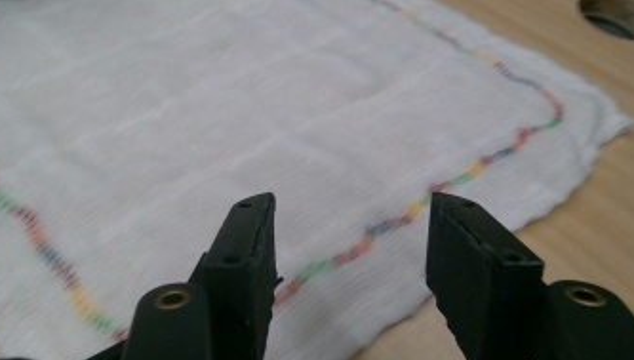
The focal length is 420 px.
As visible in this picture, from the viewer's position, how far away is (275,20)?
0.236 meters

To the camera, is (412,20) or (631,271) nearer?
(631,271)

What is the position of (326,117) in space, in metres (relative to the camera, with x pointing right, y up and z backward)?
(0.005, 0.029, -0.197)

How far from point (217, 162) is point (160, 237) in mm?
40

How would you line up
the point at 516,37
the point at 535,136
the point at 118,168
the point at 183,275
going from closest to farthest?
the point at 183,275 → the point at 118,168 → the point at 535,136 → the point at 516,37

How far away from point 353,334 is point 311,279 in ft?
0.081

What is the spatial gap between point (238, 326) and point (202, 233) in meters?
0.095

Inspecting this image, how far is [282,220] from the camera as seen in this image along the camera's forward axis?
164 millimetres

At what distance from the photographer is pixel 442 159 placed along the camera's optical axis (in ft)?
0.614

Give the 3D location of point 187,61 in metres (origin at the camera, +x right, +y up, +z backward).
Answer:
(-0.066, 0.060, -0.213)

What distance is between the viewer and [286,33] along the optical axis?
9.08 inches

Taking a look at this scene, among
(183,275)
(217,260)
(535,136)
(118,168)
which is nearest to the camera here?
(217,260)

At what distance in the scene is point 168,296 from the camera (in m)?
0.067

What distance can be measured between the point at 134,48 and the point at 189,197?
0.099m

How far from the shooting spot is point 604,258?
16.3cm

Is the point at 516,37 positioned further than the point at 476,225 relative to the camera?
Yes

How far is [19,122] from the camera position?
185mm

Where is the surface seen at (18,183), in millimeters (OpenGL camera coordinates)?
(-121, -2, -167)

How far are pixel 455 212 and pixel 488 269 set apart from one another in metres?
0.019

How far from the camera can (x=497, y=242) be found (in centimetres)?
7.3

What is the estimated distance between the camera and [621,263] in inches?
6.38

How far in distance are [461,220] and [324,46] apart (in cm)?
16.6

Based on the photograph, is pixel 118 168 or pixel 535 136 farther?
pixel 535 136
